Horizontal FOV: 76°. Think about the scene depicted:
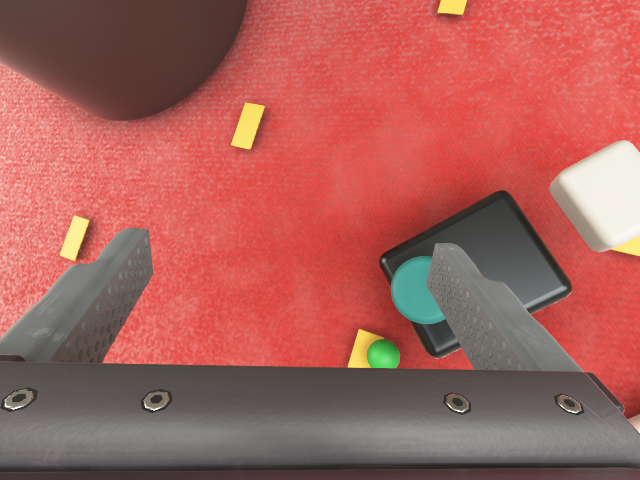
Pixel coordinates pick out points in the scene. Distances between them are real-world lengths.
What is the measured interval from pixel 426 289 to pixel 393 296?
1.8 cm

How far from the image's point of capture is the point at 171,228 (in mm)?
407

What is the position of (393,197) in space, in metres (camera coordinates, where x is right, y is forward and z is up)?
(0.063, 0.349, 0.036)

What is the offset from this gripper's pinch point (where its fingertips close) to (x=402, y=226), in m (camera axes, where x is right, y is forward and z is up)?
(0.079, 0.179, 0.018)

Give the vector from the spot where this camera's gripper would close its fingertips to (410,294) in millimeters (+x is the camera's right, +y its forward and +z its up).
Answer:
(57, 52, -22)

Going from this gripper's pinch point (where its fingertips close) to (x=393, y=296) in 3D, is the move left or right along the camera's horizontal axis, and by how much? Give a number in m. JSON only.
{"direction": "right", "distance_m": 0.049}

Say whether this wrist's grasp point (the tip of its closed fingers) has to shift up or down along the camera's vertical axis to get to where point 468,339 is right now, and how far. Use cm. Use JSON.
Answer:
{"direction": "down", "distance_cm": 2.5}

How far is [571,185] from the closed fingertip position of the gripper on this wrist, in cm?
16.5

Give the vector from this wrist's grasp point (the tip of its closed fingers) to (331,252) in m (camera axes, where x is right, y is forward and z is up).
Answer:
(0.020, 0.193, -0.004)

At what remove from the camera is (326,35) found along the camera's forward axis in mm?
394

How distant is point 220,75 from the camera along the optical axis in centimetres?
42.2

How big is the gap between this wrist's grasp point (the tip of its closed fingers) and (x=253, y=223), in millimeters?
226

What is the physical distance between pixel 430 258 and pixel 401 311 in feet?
0.105

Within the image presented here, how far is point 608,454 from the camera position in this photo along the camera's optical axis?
6.4 cm

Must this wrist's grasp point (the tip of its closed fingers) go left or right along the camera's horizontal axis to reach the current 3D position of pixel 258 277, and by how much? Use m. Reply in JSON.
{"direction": "left", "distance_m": 0.046}

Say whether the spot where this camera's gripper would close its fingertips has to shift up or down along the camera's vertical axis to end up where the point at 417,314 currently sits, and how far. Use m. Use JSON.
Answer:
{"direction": "down", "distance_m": 0.032}

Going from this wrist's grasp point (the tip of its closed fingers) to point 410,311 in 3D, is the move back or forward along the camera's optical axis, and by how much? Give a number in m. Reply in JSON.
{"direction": "forward", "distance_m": 0.051}

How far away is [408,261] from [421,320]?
3.2cm

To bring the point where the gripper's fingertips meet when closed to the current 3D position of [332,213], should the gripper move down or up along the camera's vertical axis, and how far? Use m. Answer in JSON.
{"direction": "up", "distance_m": 0.031}

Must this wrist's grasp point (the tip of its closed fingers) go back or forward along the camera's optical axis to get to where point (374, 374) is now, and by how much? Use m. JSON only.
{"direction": "back", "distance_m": 0.088}
